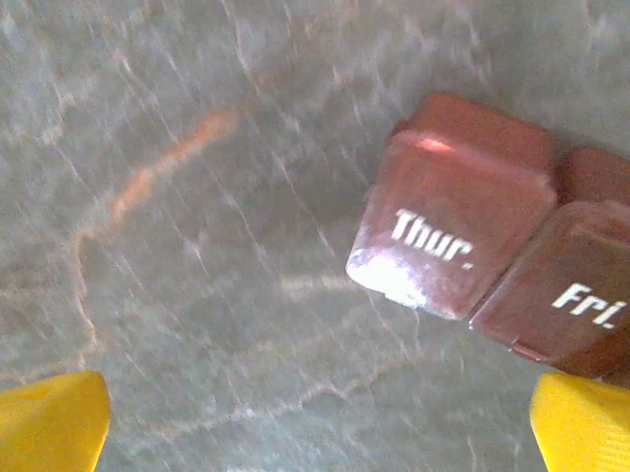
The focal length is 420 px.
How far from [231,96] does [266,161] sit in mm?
18

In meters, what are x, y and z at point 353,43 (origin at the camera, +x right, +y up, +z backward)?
(0.008, 0.043, -0.093)

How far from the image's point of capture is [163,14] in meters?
0.104

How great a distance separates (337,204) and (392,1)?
4.7cm

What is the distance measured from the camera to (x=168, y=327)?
143 mm

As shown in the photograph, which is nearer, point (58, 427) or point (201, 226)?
point (58, 427)

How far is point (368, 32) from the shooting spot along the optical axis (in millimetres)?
91

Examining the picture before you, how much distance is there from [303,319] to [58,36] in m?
0.105

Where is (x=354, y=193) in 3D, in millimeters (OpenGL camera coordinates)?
(10, 11, -105)

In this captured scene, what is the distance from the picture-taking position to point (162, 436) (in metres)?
0.166

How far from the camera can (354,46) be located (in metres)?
0.093

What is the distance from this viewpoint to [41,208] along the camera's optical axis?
142mm

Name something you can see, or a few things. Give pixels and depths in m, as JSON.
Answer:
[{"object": "reddish-brown pill organizer", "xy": [510, 261], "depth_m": 0.079}]

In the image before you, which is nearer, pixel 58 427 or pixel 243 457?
pixel 58 427

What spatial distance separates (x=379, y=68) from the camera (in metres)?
0.093

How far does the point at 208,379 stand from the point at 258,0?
0.386 ft

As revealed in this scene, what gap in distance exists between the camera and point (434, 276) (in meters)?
0.086

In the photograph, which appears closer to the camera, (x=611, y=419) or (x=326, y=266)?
(x=611, y=419)
